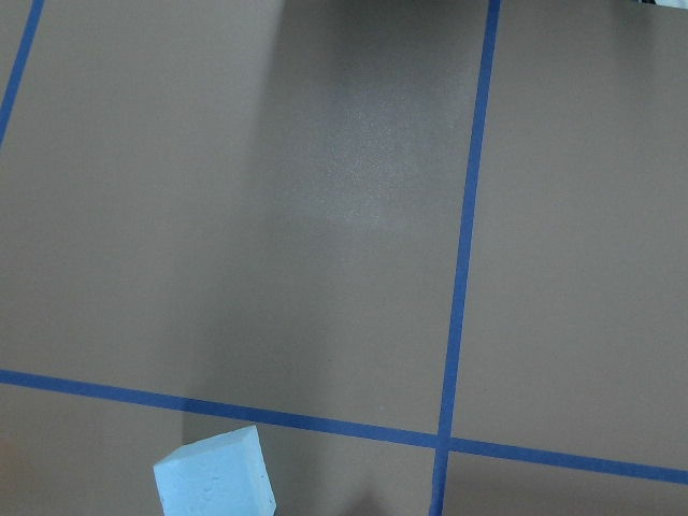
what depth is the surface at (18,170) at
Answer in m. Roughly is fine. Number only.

0.41

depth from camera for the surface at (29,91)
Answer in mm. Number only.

422

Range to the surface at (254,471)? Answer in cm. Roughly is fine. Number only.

30

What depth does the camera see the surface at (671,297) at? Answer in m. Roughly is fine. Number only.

0.40

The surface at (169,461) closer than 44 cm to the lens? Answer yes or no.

yes

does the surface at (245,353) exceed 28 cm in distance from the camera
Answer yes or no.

yes

